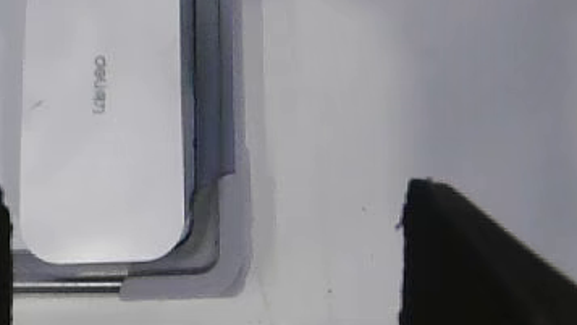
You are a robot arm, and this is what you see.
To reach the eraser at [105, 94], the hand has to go left.
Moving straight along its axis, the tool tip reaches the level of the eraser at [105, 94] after 0.170 meters.
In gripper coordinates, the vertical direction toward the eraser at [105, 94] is down.
